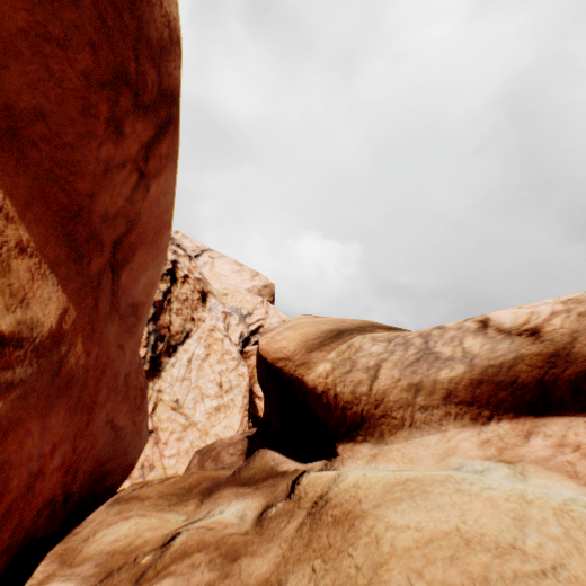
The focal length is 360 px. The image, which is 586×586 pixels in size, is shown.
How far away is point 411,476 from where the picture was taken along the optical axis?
374cm

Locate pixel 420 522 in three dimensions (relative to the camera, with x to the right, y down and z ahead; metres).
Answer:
(1.04, 1.88, 3.05)

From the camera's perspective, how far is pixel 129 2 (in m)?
4.06

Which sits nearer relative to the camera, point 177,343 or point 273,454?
point 273,454

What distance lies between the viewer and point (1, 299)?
9.95ft

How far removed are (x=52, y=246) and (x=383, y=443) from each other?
460 cm

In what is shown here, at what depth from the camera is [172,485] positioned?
5.26 metres

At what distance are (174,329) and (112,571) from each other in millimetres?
26953

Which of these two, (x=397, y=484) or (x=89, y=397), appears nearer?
(x=397, y=484)

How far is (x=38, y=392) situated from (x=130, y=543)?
201cm

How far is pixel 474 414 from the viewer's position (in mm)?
4522

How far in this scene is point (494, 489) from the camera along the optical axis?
3.42m

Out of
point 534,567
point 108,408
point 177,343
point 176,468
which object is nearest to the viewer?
point 534,567

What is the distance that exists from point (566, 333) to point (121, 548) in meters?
5.52

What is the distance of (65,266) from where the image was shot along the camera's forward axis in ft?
13.3

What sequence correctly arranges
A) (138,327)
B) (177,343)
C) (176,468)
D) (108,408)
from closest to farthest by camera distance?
1. (108,408)
2. (138,327)
3. (176,468)
4. (177,343)

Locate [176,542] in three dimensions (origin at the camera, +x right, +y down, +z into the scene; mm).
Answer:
(-1254, 2655, 3820)

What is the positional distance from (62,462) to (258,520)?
2665 millimetres

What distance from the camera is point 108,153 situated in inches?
175

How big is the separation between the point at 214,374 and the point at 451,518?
1188 inches

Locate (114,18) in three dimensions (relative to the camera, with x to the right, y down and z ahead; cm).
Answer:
(-201, -308, 389)

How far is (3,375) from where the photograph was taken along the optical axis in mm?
3069

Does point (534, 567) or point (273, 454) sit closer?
point (534, 567)
